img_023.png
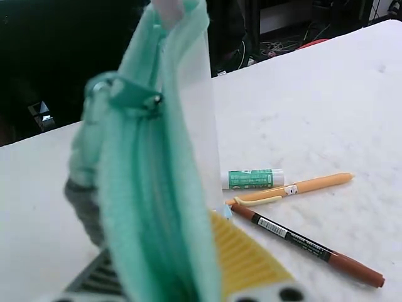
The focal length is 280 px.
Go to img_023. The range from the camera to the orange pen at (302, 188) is 0.31 m.
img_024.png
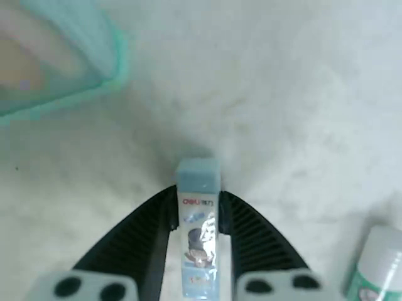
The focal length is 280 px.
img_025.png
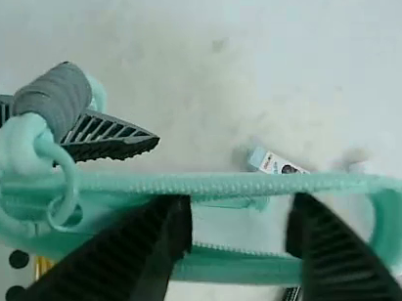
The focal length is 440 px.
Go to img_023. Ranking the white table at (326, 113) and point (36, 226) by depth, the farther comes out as the white table at (326, 113).
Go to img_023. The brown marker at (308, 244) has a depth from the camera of 0.25 m.
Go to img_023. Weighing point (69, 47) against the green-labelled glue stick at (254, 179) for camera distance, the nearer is the green-labelled glue stick at (254, 179).
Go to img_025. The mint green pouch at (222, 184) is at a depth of 0.12 m.
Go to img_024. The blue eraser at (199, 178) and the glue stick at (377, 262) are 0.11 m apart.
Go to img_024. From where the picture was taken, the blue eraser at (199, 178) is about 0.12 m away.
